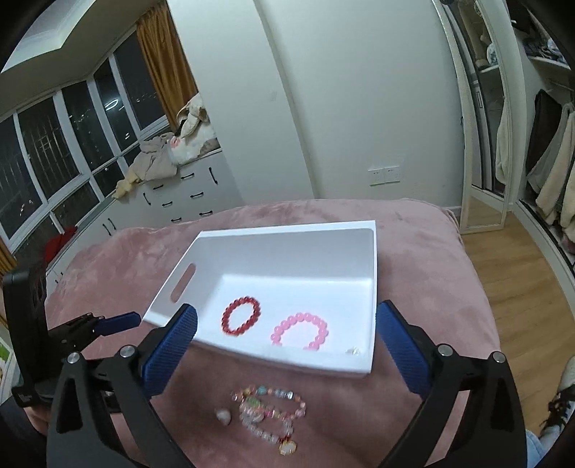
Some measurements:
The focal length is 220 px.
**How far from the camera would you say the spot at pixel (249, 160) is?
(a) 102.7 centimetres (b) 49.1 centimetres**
(a)

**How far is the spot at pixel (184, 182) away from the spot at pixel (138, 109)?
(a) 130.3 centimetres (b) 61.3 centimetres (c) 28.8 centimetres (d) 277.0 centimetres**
(a)

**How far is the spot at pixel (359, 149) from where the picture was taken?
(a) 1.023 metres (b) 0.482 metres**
(a)

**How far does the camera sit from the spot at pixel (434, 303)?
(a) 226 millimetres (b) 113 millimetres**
(a)

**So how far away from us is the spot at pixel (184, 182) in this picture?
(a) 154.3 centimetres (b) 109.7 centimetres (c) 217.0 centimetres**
(a)

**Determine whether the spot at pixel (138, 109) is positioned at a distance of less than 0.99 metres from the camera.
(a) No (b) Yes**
(a)

